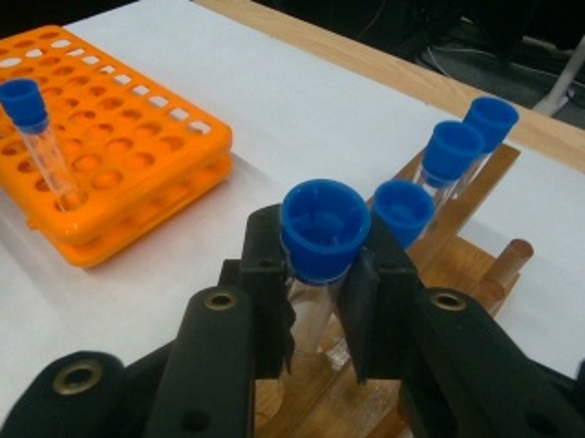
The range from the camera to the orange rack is 25 centimetres.
